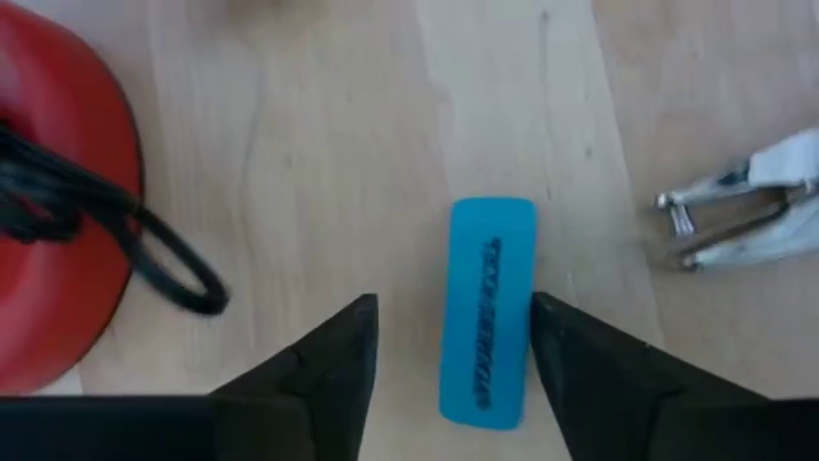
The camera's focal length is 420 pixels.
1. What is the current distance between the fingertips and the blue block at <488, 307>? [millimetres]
10
